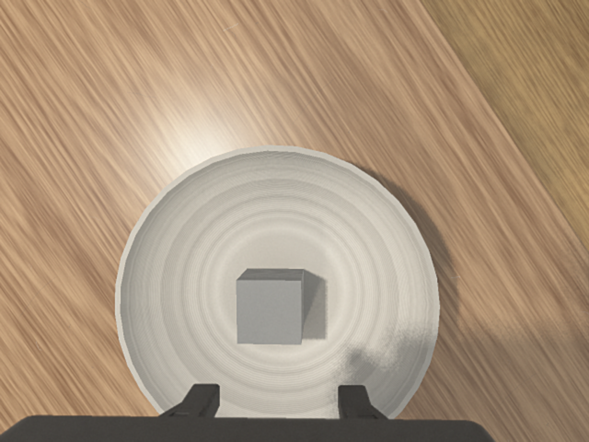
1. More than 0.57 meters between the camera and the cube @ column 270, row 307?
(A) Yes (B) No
(B)
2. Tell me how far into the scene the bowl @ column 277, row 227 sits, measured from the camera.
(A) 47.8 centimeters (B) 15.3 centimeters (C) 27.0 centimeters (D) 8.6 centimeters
(C)
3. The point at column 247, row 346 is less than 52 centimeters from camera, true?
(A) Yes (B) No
(A)
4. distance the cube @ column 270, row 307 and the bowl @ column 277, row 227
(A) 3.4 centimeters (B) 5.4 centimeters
(B)
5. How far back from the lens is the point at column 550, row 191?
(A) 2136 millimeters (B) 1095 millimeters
(B)
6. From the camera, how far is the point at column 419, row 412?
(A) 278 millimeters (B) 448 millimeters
(A)
